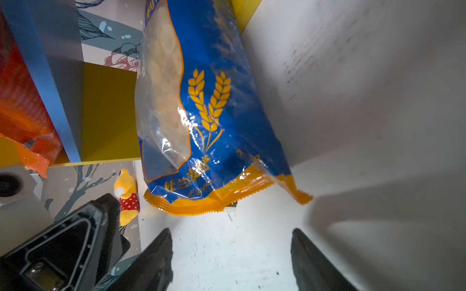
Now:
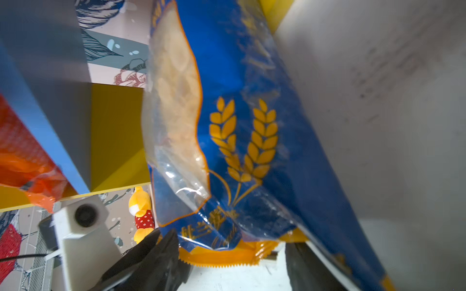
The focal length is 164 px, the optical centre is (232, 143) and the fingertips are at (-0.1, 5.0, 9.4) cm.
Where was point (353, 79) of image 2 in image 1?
[284, 70]
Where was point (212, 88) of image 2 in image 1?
[190, 64]
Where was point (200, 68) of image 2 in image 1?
[184, 52]
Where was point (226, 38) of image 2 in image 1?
[202, 31]
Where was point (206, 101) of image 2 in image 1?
[186, 72]
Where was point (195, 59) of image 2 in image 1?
[180, 45]
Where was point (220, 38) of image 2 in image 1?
[198, 31]
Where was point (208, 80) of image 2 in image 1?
[188, 59]
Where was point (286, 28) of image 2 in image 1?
[250, 30]
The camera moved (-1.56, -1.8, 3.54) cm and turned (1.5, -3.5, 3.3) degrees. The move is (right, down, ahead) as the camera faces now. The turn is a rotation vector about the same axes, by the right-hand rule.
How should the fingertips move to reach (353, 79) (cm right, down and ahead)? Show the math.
In image 1: (284, 70)
Lens distortion: small
With the camera's turn undone = (284, 70) rotated by (-1.5, 3.5, -3.3) degrees = (290, 70)
Shift in x = 290 − 353 = -63 px
Pixels from centre = 290 − 232 = 58 px
Depth = (focal length × move right − pixels from centre × move ahead) / shift = (164 × (-1.56) − 58 × 3.54) / (-63) = (-255.84 − 205.32) / (-63) = -461.16 / (-63) = 7.3 cm
Right of the camera ≈ 5.4 cm
Down from the camera ≈ -2.7 cm
Offset = (right, down, depth) − fingertips = (5.4, -2.7, 7.3) − (-0.1, 5.0, 9.4) = (5.5, -7.7, -2.1) cm
Between the fingers? no
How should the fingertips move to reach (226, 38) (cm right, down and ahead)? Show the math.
In image 1: (202, 31)
Lens distortion: small
With the camera's turn undone = (202, 31) rotated by (-1.5, 3.5, -3.3) degrees = (207, 40)
Shift in x = 207 − 226 = -19 px
Pixels from centre = 207 − 232 = -25 px
Depth = (focal length × move right − pixels from centre × move ahead) / shift = (164 × (-1.56) − (-25) × 3.54) / (-19) = (-255.84 − (-88.5)) / (-19) = -167.34 / (-19) = 8.8 cm
Right of the camera ≈ -0.3 cm
Down from the camera ≈ -5.3 cm
Offset = (right, down, depth) − fingertips = (-0.3, -5.3, 8.8) − (-0.1, 5.0, 9.4) = (-0.2, -10.3, -0.6) cm
Between the fingers? no
